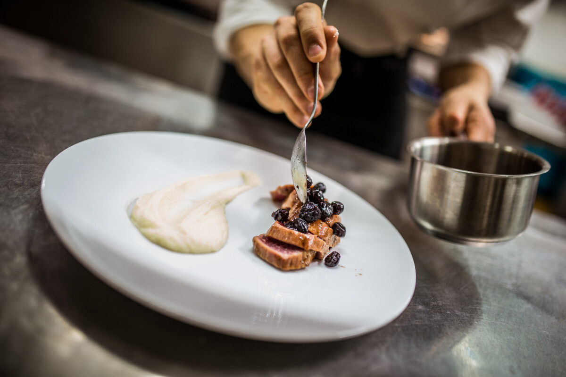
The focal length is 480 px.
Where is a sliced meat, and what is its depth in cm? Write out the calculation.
Pixel: (297, 238)
Endpoints: (269, 229), (328, 248)
Size in the image = √((328 − 269)² + (248 − 229)²) = 62 px
Actual size ≈ 5.2 cm
Distance = focal length × actual size / size in the image = 480 × 5.2 / 62 = 40.3 cm
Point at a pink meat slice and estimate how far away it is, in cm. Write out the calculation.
Pixel: (281, 254)
Endpoints: (253, 244), (310, 263)
Size in the image = √((310 − 253)² + (263 − 244)²) = 60 px
Actual size ≈ 4.8 cm
Distance = focal length × actual size / size in the image = 480 × 4.8 / 60 = 38.4 cm
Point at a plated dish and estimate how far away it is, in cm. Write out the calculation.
Pixel: (231, 271)
Endpoints: (44, 180), (406, 305)
Size in the image = √((406 − 44)² + (305 − 180)²) = 383 px
Actual size ≈ 29.3 cm
Distance = focal length × actual size / size in the image = 480 × 29.3 / 383 = 36.7 cm
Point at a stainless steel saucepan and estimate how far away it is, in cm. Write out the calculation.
Pixel: (472, 188)
Endpoints: (409, 181), (535, 196)
Size in the image = √((535 − 409)² + (196 − 181)²) = 127 px
Actual size ≈ 12.3 cm
Distance = focal length × actual size / size in the image = 480 × 12.3 / 127 = 46.5 cm
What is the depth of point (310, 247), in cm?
39.7
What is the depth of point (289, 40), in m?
0.480
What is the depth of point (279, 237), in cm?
40.7
